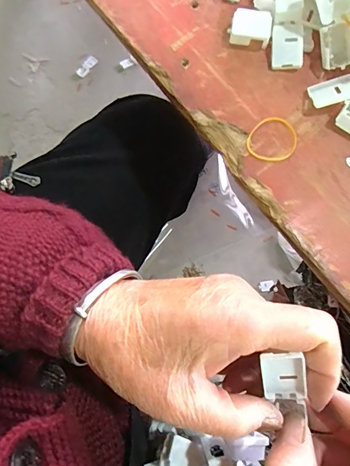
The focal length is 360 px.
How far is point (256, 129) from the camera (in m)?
0.225
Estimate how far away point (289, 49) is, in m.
0.232
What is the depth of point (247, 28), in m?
0.232
